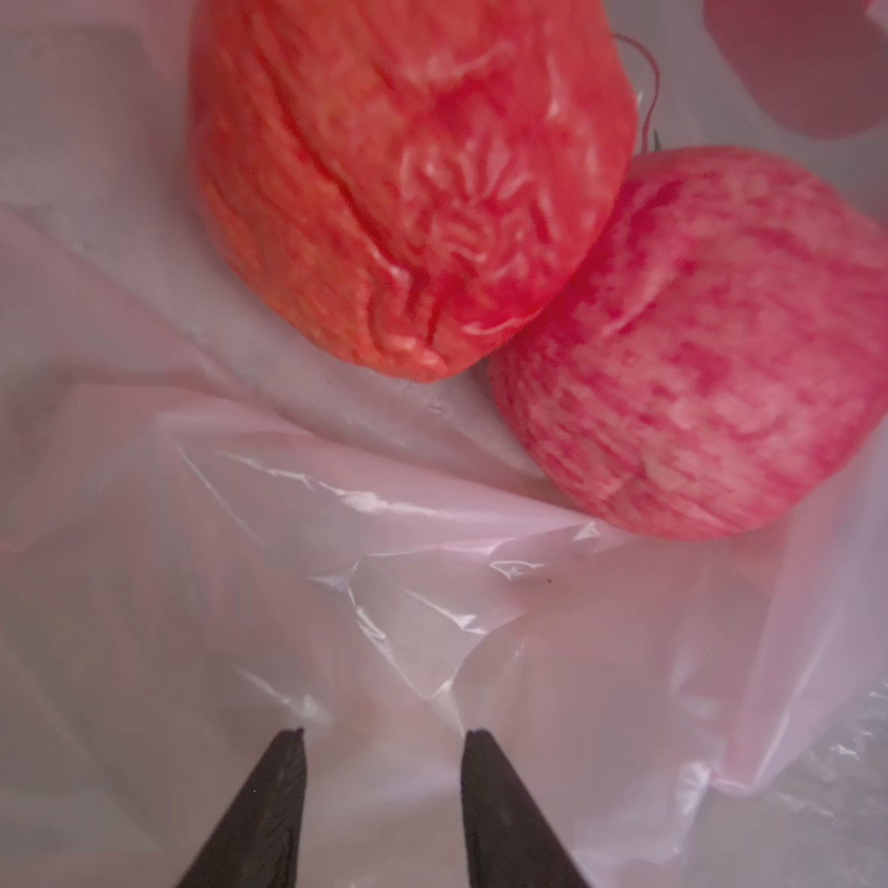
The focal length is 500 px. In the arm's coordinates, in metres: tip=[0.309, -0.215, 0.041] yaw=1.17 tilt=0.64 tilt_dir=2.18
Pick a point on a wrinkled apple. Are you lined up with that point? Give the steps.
Wrinkled apple: pixel (411, 185)
Going straight down, the gripper lands at: (352, 694)
Gap right in the picture ≈ -0.010 m, after correcting for the viewing angle (in raw pixels, the point is right of the landing spot)
Gap up in the picture ≈ 0.083 m
Picture right, in the arm's axes = (cos(yaw), sin(yaw)) = (cos(1.17), sin(1.17)) = (0.390, 0.921)
Picture up, in the arm's axes = (-sin(yaw), cos(yaw)) = (-0.921, 0.390)
Move = gap right × picture right + gap up × picture up = -0.010 × (0.390, 0.921) + 0.083 × (-0.921, 0.390) = (-0.080, 0.023) m
Target = tip + move = (0.309, -0.215) + (-0.080, 0.023) = (0.229, -0.192) m
Length of the move = √((-0.080)² + 0.023²) = 0.083 m
Lined up (within 0.02 m)? 0.083 ≥ 0.02, so no
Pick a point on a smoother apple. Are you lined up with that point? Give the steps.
Smoother apple: pixel (710, 346)
Going straight down, the gripper lands at: (352, 694)
Gap right in the picture ≈ 0.045 m
Gap up in the picture ≈ 0.068 m
Picture right, in the arm's axes = (cos(yaw), sin(yaw)) = (cos(1.17), sin(1.17)) = (0.390, 0.921)
Picture up, in the arm's axes = (-sin(yaw), cos(yaw)) = (-0.921, 0.390)
Move = gap right × picture right + gap up × picture up = 0.045 × (0.390, 0.921) + 0.068 × (-0.921, 0.390) = (-0.045, 0.068) m
Target = tip + move = (0.309, -0.215) + (-0.045, 0.068) = (0.264, -0.147) m
Length of the move = √((-0.045)² + 0.068²) = 0.082 m
Lined up (within 0.02 m)? 0.082 ≥ 0.02, so no
